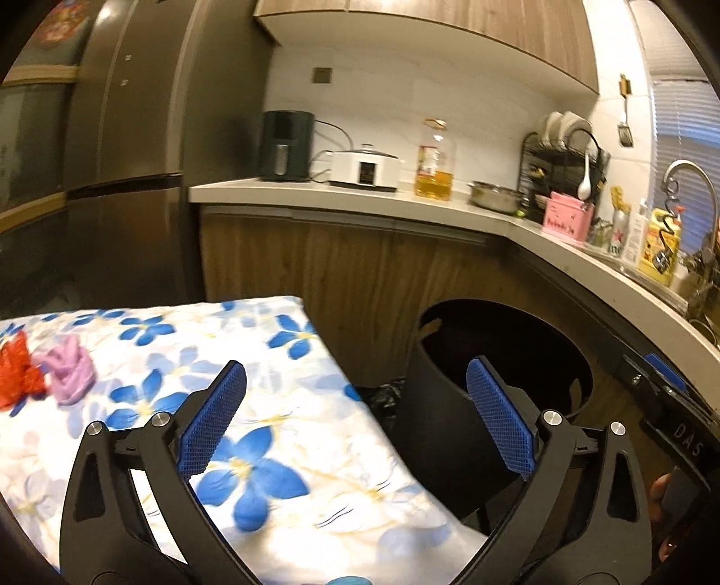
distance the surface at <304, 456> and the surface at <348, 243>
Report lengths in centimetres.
64.7 cm
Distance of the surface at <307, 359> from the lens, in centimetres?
33.7 cm
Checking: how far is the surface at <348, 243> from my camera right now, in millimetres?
788 mm
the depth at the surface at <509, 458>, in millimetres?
63 mm
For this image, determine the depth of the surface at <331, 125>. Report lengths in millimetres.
1121 mm
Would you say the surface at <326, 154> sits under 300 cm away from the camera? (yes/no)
Yes
